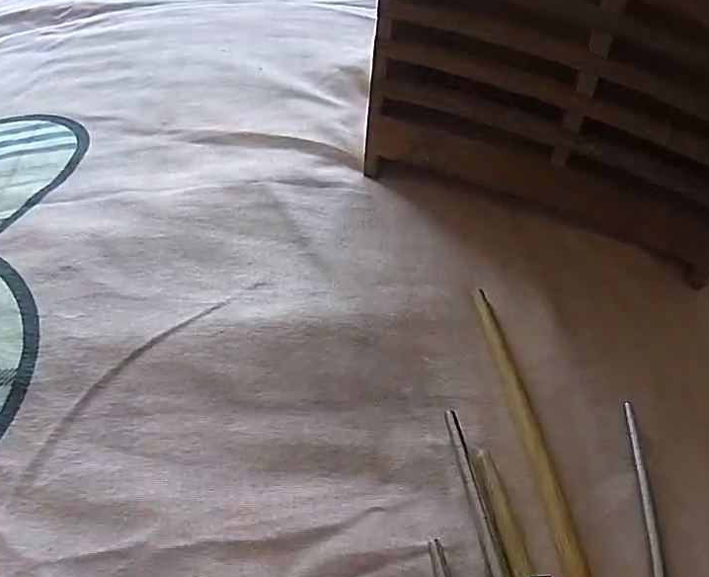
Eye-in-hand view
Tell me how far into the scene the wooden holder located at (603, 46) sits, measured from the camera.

18.2 centimeters.

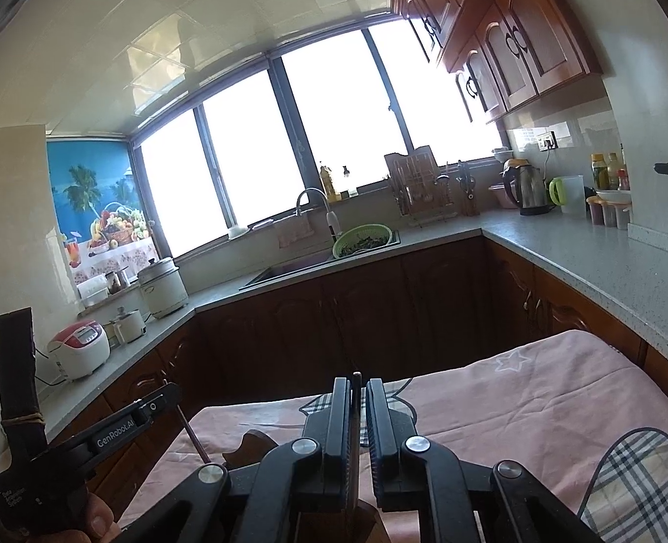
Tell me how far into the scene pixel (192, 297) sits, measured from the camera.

180.5 centimeters.

